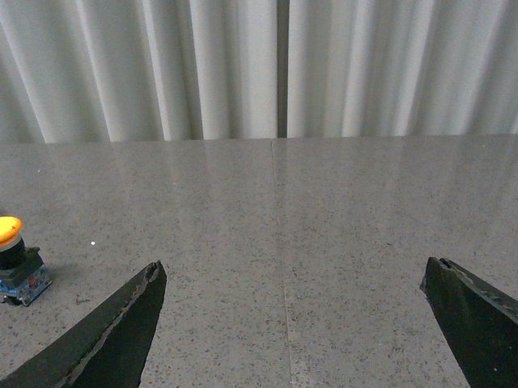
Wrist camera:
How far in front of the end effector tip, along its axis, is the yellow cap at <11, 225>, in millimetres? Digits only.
142
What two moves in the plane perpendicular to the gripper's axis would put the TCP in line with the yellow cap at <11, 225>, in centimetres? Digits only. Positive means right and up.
(-21.5, -8.4)
